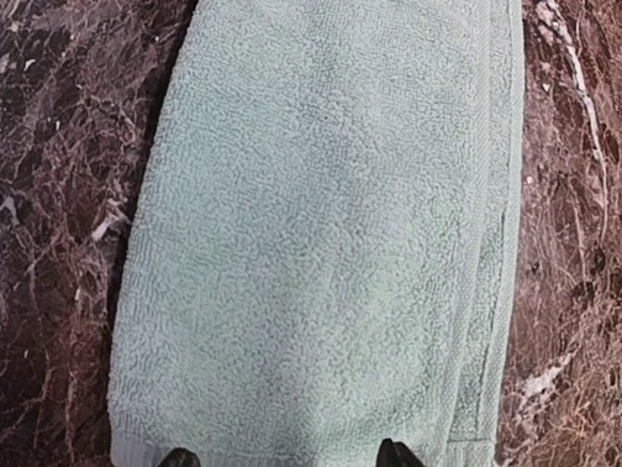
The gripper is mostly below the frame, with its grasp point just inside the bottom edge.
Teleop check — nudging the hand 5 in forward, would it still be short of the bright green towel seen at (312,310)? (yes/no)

No

